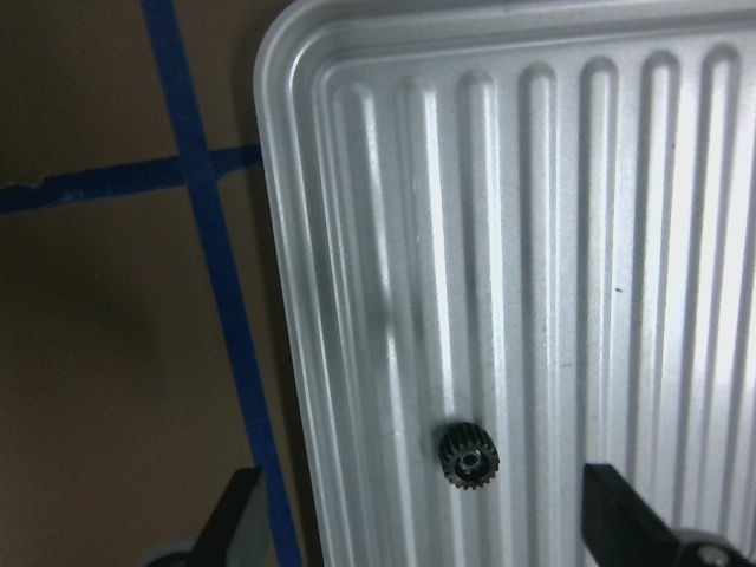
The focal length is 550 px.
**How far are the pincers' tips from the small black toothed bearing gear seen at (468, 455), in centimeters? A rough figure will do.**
Close to 5 centimeters.

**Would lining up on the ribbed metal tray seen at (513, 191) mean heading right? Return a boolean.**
True

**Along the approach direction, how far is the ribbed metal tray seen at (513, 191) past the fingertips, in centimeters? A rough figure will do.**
3 centimeters from the fingertips.

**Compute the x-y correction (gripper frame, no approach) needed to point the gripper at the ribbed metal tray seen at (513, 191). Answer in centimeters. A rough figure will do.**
You'd move 3 centimeters right and 9 centimeters up.

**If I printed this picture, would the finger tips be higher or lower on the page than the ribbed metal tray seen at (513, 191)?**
The finger tips are lower in the picture.

